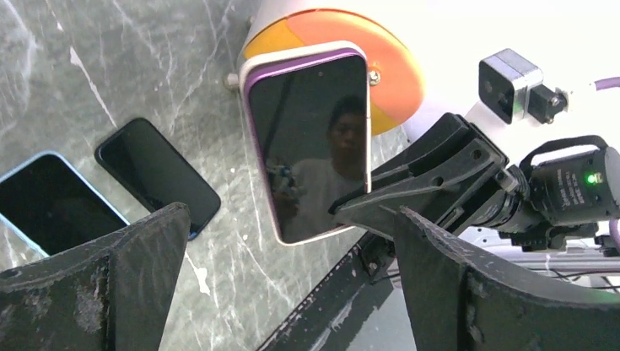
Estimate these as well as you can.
The surface at (342,342) appears at a camera distance of 59 cm.
The depth of the surface at (188,242) is 45 cm.
Of the surface at (53,245) and the surface at (544,266), the camera is farther from the surface at (544,266).
Between the surface at (34,175) and the surface at (151,109), the greater distance from the camera belongs to the surface at (151,109).
